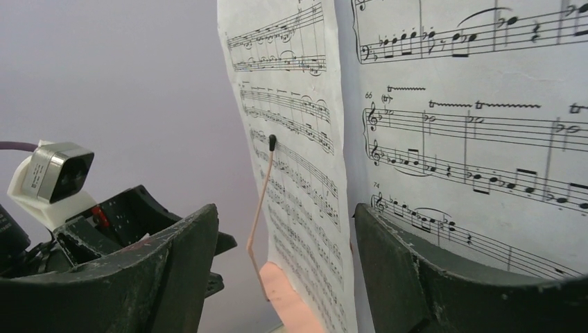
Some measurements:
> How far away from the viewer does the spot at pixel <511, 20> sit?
Roughly 7.4cm
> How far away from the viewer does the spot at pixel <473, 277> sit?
Roughly 6.4cm
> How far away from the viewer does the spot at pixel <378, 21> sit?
Roughly 11.0cm
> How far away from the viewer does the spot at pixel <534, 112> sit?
Roughly 7.5cm
